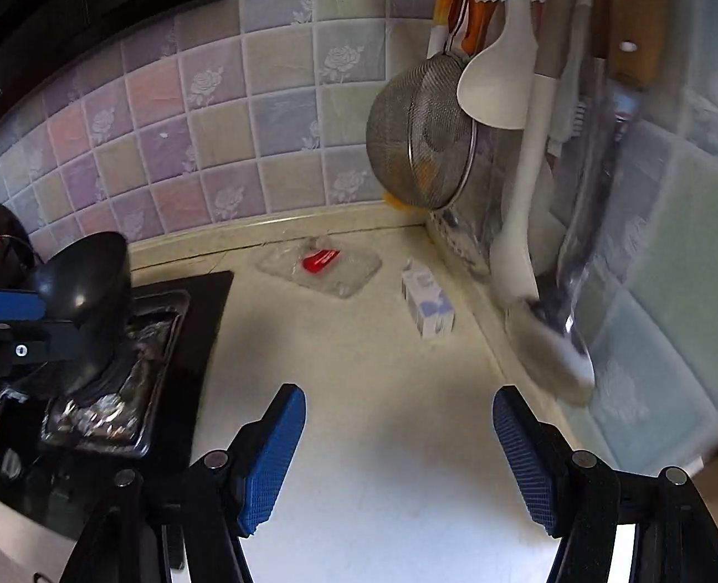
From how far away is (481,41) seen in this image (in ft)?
0.718

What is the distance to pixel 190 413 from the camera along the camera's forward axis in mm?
317

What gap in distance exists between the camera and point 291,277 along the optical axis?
47.8cm

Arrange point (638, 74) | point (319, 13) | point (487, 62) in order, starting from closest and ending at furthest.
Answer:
point (638, 74) < point (487, 62) < point (319, 13)

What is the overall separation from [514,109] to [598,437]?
0.803ft

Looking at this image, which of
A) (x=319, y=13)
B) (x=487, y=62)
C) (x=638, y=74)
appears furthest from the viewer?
(x=319, y=13)

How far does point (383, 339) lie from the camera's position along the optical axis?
0.380 m

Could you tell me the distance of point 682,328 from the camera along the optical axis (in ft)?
0.395

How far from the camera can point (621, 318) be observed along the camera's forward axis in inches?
6.76

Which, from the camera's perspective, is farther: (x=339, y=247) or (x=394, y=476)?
(x=339, y=247)

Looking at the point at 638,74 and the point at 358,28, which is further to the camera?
the point at 358,28

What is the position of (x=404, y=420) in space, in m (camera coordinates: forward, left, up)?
(0.304, -0.041, -0.121)

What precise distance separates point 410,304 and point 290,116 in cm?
32.2

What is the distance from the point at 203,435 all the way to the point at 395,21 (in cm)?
56.6

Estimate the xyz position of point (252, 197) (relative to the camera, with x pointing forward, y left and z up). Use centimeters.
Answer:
(52.3, 17.4, 15.1)

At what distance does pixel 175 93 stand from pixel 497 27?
0.439 meters

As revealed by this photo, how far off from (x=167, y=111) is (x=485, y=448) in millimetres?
598

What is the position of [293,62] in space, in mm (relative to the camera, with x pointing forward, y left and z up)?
(398, 100, 321)

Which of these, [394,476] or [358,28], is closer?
[394,476]

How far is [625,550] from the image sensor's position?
158mm

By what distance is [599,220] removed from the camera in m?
0.173

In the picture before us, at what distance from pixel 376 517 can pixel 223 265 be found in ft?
1.405

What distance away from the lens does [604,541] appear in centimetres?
4.0
